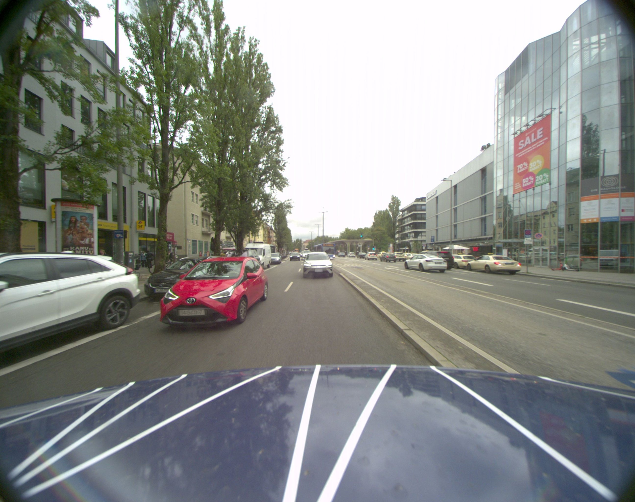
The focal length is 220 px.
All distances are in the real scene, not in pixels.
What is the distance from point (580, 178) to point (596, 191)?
1.65m

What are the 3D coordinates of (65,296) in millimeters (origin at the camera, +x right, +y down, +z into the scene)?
(-4419, 743, 3895)

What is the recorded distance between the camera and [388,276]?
13.0 metres

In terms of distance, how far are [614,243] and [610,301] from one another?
18.1 m

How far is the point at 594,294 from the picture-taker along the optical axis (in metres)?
8.75

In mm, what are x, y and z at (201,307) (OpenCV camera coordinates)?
(-2261, 1033, 4291)

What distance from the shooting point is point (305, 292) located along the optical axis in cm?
909

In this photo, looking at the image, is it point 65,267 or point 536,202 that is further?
point 536,202

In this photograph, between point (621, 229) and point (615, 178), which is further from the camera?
point (621, 229)

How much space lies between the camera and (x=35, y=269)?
11.8 ft

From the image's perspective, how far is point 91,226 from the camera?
430 inches

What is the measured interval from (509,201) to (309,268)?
29.6m

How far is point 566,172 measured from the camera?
2026cm

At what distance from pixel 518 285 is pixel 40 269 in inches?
628

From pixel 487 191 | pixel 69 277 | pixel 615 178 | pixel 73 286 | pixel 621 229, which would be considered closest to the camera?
pixel 73 286

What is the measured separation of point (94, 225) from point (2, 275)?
406 inches

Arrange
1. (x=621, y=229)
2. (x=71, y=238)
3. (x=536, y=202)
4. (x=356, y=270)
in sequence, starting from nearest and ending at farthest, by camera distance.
1. (x=71, y=238)
2. (x=356, y=270)
3. (x=621, y=229)
4. (x=536, y=202)

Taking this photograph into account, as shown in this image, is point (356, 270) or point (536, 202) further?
point (536, 202)

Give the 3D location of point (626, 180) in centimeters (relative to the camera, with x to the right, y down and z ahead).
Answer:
(2453, -580, 1779)

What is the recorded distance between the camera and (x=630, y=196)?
17.7m

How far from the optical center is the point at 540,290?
30.6ft

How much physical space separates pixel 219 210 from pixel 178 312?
20966 mm

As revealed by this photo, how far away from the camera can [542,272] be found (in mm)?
17729
